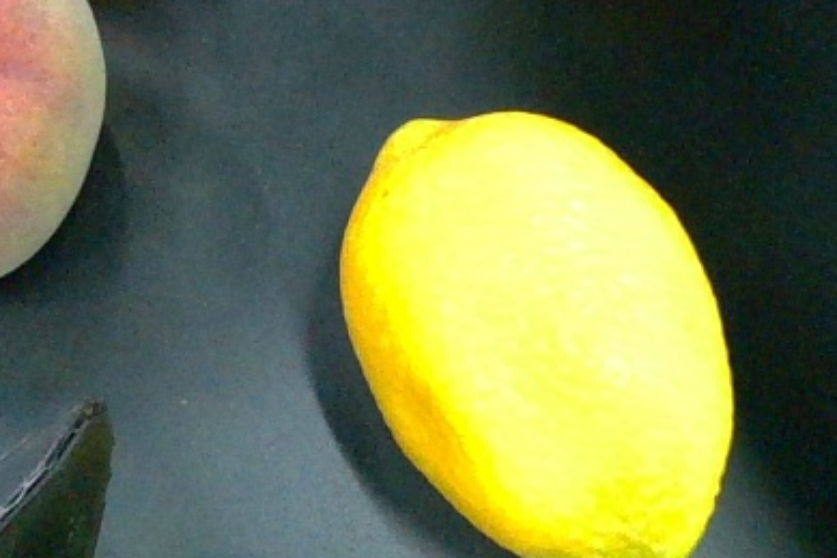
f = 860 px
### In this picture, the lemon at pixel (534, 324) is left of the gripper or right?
Going by the photo, right.

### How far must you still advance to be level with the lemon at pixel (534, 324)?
That'd be 1.4 inches.

